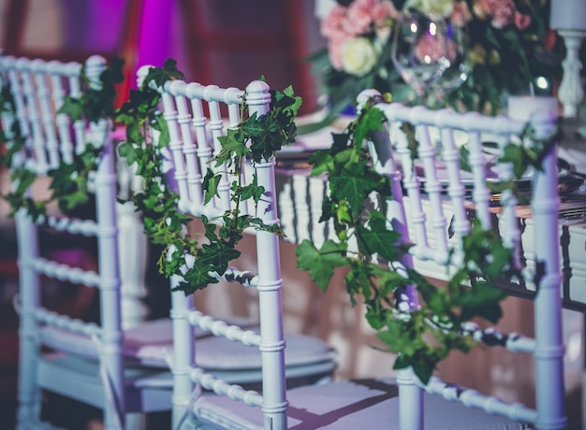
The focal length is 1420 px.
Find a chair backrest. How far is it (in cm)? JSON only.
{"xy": [189, 172], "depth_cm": 206.7}
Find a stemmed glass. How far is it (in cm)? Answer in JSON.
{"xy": [429, 53], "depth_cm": 240.1}
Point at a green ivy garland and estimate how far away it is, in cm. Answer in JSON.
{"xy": [374, 240], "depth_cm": 180.3}
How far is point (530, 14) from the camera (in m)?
2.596
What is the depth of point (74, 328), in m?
2.405
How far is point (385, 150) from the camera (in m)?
1.812
